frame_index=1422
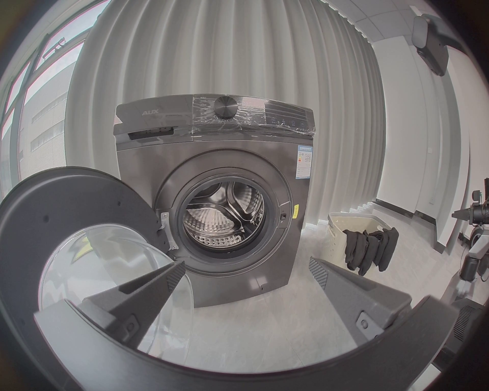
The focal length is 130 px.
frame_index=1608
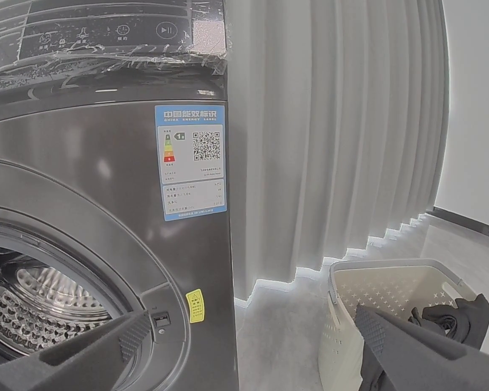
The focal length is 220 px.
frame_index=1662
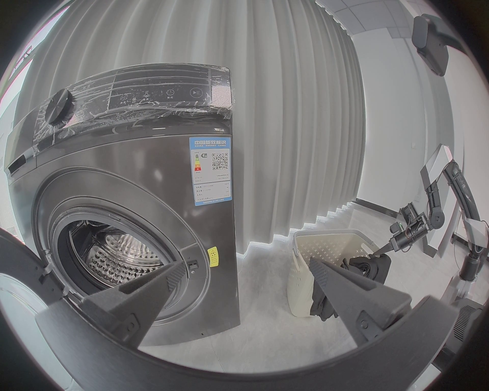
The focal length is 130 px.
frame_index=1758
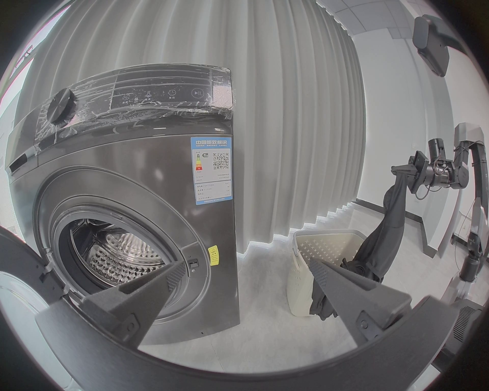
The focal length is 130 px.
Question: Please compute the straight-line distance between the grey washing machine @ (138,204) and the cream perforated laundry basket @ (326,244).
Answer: About 75.0cm.

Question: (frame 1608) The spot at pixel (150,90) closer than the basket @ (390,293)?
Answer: Yep.

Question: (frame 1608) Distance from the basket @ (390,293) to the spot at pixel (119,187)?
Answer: About 75.2cm.

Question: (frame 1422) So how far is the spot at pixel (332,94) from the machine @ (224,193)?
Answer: About 122.7cm.

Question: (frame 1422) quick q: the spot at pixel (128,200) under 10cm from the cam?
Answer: Nope.

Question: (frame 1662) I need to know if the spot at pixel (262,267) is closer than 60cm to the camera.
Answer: Nope.

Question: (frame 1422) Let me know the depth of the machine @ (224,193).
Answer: About 67.0cm.

